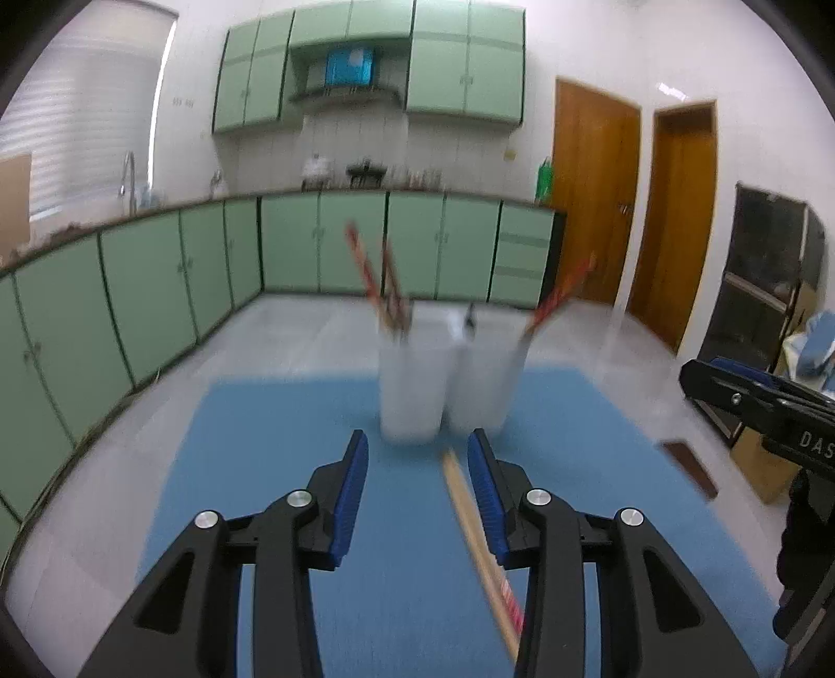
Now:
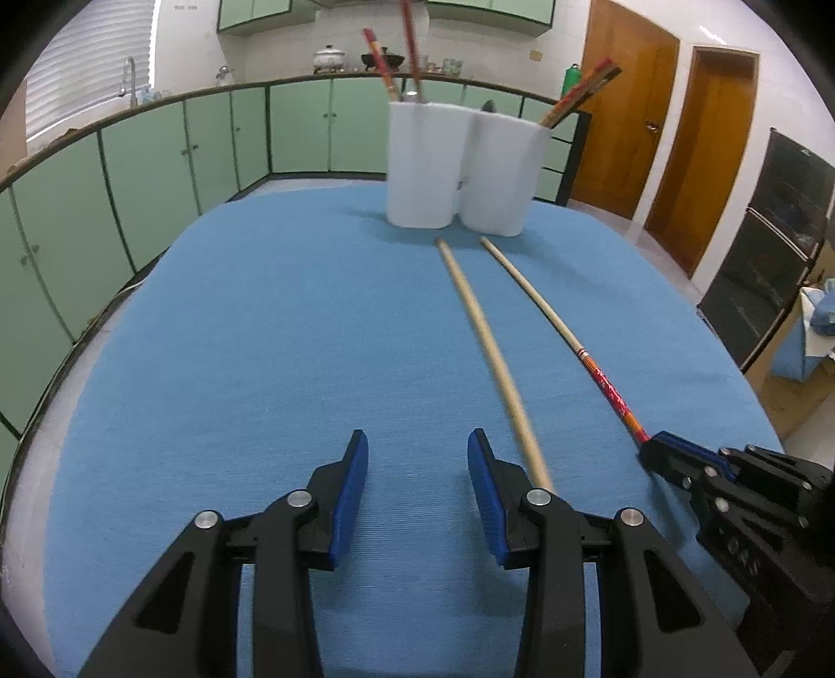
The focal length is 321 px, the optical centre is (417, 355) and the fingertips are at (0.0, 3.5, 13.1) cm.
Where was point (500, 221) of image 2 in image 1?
[485, 425]
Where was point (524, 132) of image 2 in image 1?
[506, 342]
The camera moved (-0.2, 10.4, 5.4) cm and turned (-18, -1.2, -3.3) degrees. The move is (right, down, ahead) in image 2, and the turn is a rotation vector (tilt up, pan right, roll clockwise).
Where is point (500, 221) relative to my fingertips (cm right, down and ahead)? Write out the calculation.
Same point in image 1: (485, 425)
Lens distortion: too large to triangulate
Estimated depth ~ 29.0 cm
Right of the camera ~ 8.3 cm
Down from the camera ~ -13.2 cm
From the fingertips = (right, down, depth) - fingertips = (8.3, -13.2, 29.0) - (0.0, 3.5, 13.1) = (8.3, -16.7, 15.9) cm
If I closed now, would that point be between the fingertips? no
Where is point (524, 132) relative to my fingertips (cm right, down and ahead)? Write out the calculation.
Same point in image 1: (506, 342)
Lens distortion: too large to triangulate
Estimated depth ~ 21.5 cm
Right of the camera ~ 9.2 cm
Down from the camera ~ -19.1 cm
From the fingertips = (right, down, depth) - fingertips = (9.2, -19.1, 21.5) - (0.0, 3.5, 13.1) = (9.2, -22.6, 8.4) cm
If I closed now, would that point be between the fingertips? no
